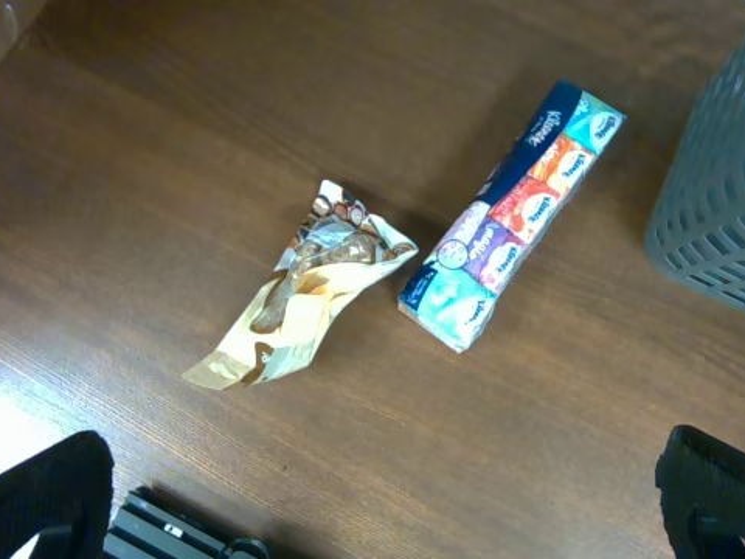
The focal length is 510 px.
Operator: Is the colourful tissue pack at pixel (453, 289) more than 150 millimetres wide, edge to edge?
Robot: Nope.
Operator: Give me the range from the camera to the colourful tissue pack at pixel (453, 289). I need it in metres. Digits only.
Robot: 0.420
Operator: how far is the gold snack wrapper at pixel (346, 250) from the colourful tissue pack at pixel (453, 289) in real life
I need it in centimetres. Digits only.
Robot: 9.7
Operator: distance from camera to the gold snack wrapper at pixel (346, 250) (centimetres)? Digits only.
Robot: 43.2
